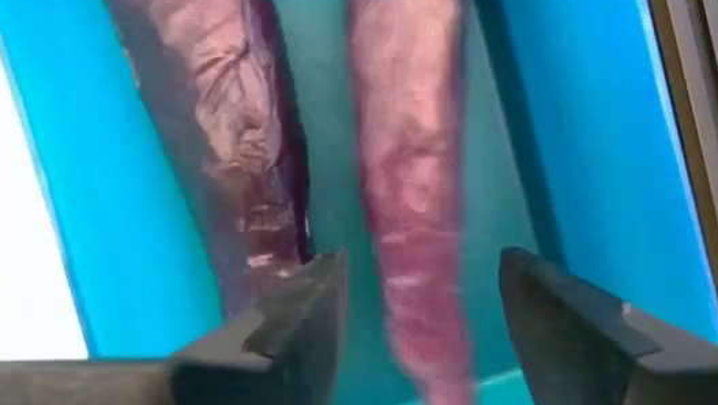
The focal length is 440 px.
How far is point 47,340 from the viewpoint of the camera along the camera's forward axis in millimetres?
154

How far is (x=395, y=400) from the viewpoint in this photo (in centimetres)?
16.1

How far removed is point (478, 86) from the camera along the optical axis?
0.157 m

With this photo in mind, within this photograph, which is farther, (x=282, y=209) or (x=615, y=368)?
(x=282, y=209)

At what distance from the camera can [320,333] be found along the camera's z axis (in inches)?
2.93

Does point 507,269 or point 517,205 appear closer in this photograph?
point 507,269

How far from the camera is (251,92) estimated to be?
121mm

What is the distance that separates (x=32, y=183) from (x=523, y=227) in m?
0.171

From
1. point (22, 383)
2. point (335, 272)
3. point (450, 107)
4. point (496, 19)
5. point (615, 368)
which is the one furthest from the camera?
point (496, 19)

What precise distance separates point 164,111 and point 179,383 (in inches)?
4.13

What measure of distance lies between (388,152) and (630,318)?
70 millimetres

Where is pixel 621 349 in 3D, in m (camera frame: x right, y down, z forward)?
(0.036, 0.020, 0.059)

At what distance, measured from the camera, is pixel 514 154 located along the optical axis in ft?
0.518

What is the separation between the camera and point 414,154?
0.118 metres

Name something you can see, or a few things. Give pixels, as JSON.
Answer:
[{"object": "blue bin", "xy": [560, 126]}]

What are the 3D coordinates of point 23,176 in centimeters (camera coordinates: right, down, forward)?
(-11.2, -0.9, 15.2)

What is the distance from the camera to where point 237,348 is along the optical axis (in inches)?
2.39
